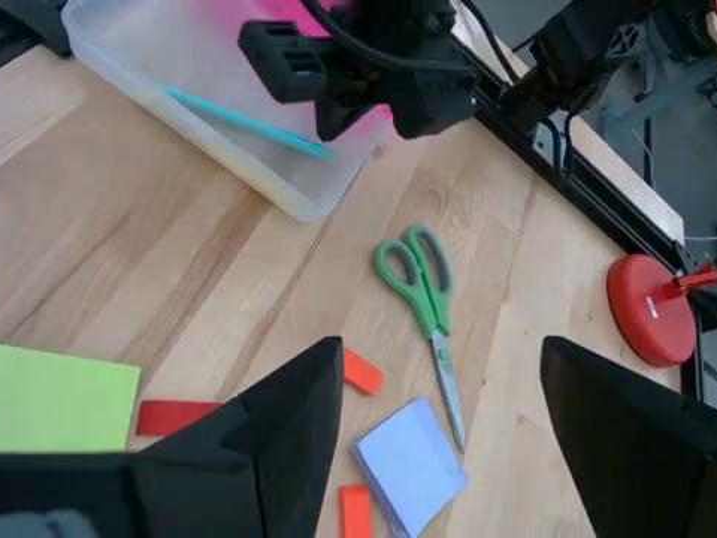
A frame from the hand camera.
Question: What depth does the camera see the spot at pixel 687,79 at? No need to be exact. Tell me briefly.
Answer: It's 223 cm away.

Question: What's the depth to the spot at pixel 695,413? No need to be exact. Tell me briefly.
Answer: The depth is 6 cm.

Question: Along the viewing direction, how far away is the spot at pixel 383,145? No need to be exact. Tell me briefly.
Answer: Around 47 cm.

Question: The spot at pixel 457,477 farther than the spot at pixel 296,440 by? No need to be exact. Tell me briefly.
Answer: Roughly 29 cm.

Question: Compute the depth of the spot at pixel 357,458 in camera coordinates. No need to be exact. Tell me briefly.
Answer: Roughly 33 cm from the viewpoint.

